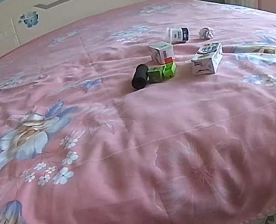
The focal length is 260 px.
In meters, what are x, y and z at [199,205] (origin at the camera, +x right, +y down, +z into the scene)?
(0.086, 0.132, 0.346)

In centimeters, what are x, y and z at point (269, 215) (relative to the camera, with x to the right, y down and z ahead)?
(25.0, 19.4, 42.9)

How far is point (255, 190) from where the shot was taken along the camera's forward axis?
364 millimetres

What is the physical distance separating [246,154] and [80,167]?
248 millimetres

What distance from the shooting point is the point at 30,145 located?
48.2 cm

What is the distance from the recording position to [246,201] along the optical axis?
0.366 metres

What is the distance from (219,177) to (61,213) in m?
0.230

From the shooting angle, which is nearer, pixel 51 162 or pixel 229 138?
pixel 229 138

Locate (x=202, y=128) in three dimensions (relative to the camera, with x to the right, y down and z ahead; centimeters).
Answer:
(9.8, 2.4, 38.9)

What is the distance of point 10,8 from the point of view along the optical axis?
2004 millimetres

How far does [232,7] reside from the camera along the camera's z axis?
1.351m

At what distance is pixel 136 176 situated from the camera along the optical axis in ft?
1.156

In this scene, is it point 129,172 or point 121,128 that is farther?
point 121,128

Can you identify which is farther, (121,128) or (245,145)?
(121,128)

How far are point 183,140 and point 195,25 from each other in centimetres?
78.8

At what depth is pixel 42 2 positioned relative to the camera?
2072mm

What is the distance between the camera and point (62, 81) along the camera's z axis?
787mm

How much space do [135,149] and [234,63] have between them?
337mm

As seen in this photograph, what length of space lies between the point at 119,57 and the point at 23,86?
1.191 feet

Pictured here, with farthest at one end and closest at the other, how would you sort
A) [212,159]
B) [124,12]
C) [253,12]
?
[124,12]
[253,12]
[212,159]

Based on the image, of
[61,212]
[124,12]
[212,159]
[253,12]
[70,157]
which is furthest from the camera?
[124,12]

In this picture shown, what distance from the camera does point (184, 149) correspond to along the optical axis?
1.215 feet

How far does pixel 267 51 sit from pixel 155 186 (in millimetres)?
509
